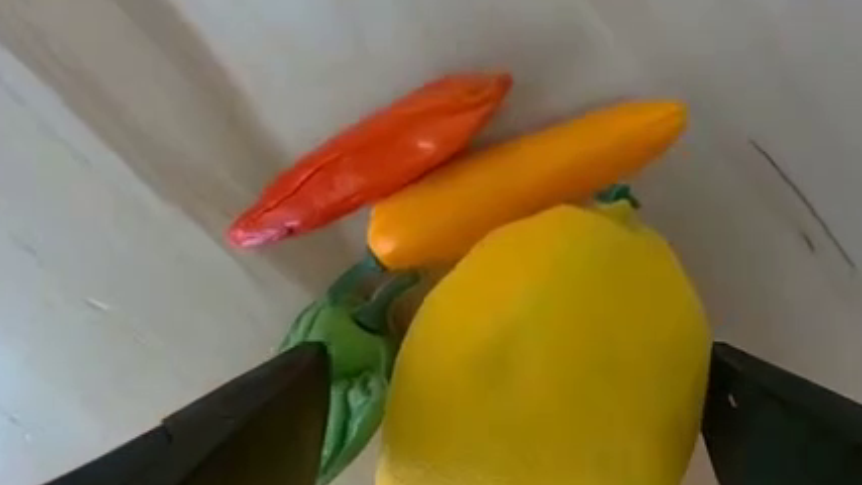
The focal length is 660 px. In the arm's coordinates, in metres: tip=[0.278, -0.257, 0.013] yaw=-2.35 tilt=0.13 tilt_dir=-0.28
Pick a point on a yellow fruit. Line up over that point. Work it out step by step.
Yellow fruit: pixel (548, 389)
Going straight down, the gripper lands at: (520, 375)
Offset right in the image: about 0.004 m
Offset up in the image: about 0.005 m (as if seen from straight overhead; perspective puts the point's pixel below the landing spot)
Image right, in the arm's axes = (cos(yaw), sin(yaw)) = (cos(-2.35), sin(-2.35)) = (-0.703, -0.711)
Image up, in the arm's axes = (-sin(yaw), cos(yaw)) = (0.711, -0.703)
Move = offset right * image right + offset up * image up = 0.004 * (-0.703, -0.711) + 0.005 * (0.711, -0.703) = (0.001, -0.006) m
Target = tip + move = (0.278, -0.257) + (0.001, -0.006) = (0.279, -0.263) m
Distance to move = sqrt(0.001^2 + (-0.006)^2) = 0.006 m
Lined up to begin with (within 0.02 m)? 0.006 < 0.02, so yes
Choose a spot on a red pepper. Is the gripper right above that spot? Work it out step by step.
Red pepper: pixel (418, 132)
Going straight down, the gripper lands at: (520, 375)
Offset right in the image: about -0.017 m
Offset up in the image: about 0.040 m
Image right, in the arm's axes = (cos(yaw), sin(yaw)) = (cos(-2.35), sin(-2.35)) = (-0.703, -0.711)
Image up, in the arm's axes = (-sin(yaw), cos(yaw)) = (0.711, -0.703)
Move = offset right * image right + offset up * image up = -0.017 * (-0.703, -0.711) + 0.040 * (0.711, -0.703) = (0.040, -0.016) m
Target = tip + move = (0.278, -0.257) + (0.040, -0.016) = (0.318, -0.273) m
Distance to move = sqrt(0.040^2 + (-0.016)^2) = 0.043 m
Lined up (within 0.02 m)? 0.043 >= 0.02, so no
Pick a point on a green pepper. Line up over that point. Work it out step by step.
Green pepper: pixel (342, 324)
Going straight down, the gripper lands at: (520, 375)
Offset right in the image: about -0.032 m
Offset up in the image: about 0.005 m
Image right, in the arm's axes = (cos(yaw), sin(yaw)) = (cos(-2.35), sin(-2.35)) = (-0.703, -0.711)
Image up, in the arm's axes = (-sin(yaw), cos(yaw)) = (0.711, -0.703)
Move = offset right * image right + offset up * image up = -0.032 * (-0.703, -0.711) + 0.005 * (0.711, -0.703) = (0.026, 0.019) m
Target = tip + move = (0.278, -0.257) + (0.026, 0.019) = (0.304, -0.238) m
Distance to move = sqrt(0.026^2 + 0.019^2) = 0.032 m
Lined up to begin with (within 0.02 m)? 0.032 >= 0.02, so no
